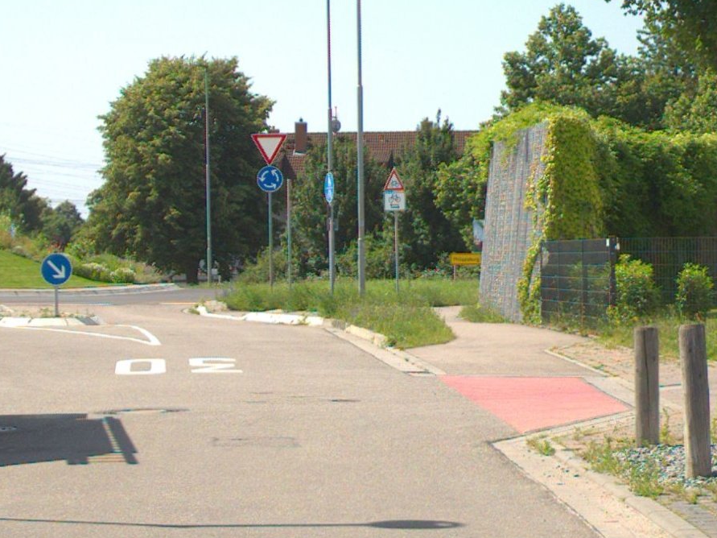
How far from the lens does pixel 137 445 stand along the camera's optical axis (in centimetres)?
2014

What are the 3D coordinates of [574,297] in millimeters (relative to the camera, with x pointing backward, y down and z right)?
(-47346, 490, 3726)

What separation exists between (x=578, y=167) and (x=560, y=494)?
33.2 meters

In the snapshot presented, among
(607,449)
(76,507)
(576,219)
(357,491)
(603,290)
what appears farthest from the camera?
(576,219)

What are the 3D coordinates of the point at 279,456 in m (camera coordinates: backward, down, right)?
(-19.19, 1.29, -0.55)

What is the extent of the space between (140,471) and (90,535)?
12.8 ft

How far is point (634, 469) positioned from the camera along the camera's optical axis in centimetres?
1728

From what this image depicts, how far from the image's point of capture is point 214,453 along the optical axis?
19.4 metres

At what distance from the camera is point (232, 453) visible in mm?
19408

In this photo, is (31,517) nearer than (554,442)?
Yes

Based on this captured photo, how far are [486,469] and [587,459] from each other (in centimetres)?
92

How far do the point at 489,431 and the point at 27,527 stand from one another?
26.2ft

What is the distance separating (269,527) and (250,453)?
5.02m

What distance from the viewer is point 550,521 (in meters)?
14.8

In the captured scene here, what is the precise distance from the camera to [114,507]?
15497mm

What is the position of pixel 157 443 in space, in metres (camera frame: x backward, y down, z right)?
(-20.12, 1.26, -1.46)

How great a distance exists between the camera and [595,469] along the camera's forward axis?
18302 millimetres

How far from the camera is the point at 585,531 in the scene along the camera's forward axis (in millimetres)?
14339

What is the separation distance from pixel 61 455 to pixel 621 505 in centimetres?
515

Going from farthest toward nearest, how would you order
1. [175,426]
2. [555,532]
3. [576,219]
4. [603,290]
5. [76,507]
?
[576,219]
[603,290]
[175,426]
[76,507]
[555,532]

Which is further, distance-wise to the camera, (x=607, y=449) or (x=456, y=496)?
(x=607, y=449)

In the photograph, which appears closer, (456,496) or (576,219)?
(456,496)

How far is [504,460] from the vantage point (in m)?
19.0
